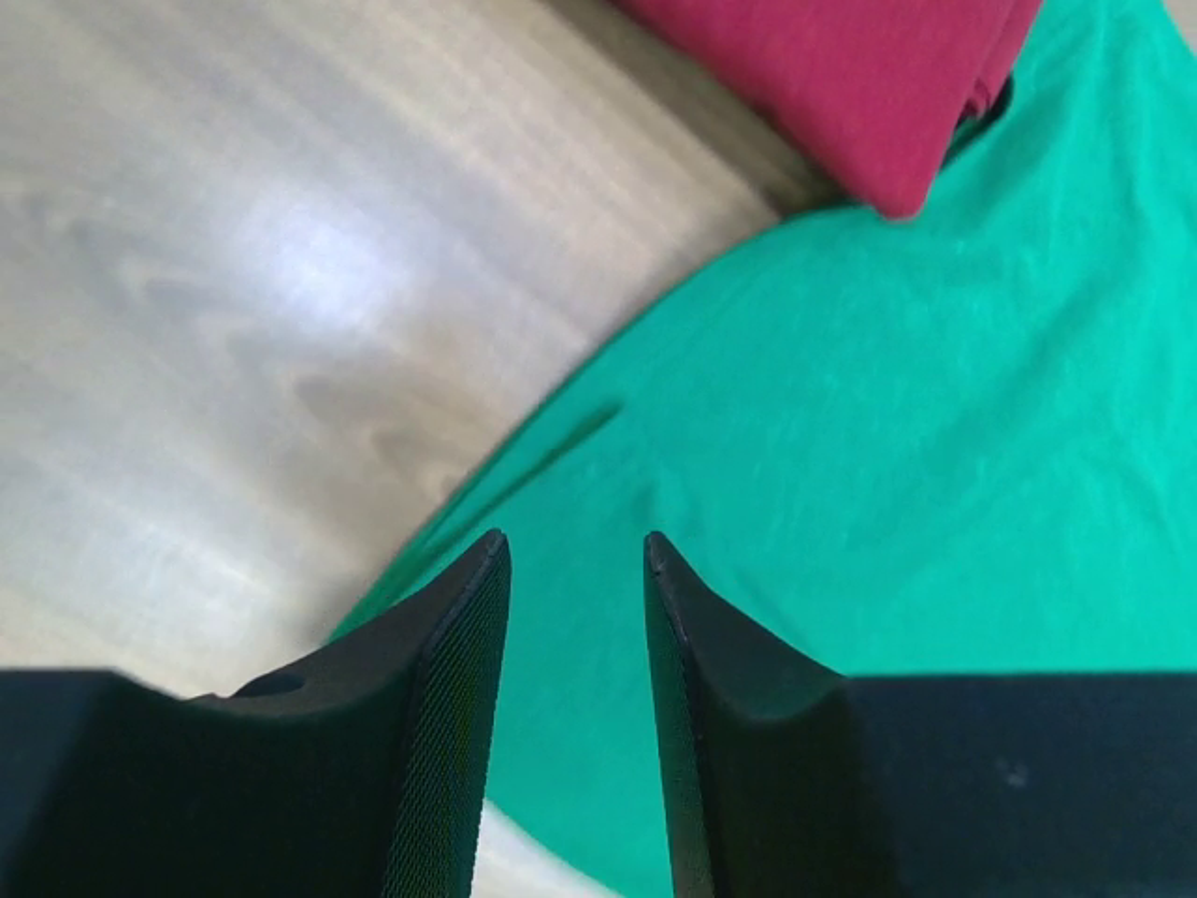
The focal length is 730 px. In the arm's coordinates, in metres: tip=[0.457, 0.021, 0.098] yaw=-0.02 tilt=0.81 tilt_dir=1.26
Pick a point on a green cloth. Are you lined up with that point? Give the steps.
Green cloth: at (911, 438)
Going straight down, the gripper lands at: (508, 493)
Error right in the picture: about 0.144 m
Error up in the picture: about 0.014 m
Picture right, in the arm's axes = (cos(yaw), sin(yaw)) = (cos(-0.02), sin(-0.02)) = (1.000, -0.020)
Picture up, in the arm's axes = (-sin(yaw), cos(yaw)) = (0.020, 1.000)
Move = error right * picture right + error up * picture up = 0.144 * (1.000, -0.020) + 0.014 * (0.020, 1.000) = (0.144, 0.011) m
Target = tip + move = (0.457, 0.021) + (0.144, 0.011) = (0.601, 0.032) m
Length of the move = sqrt(0.144^2 + 0.011^2) = 0.144 m
Lined up (within 0.02 m)? 0.144 >= 0.02, so no
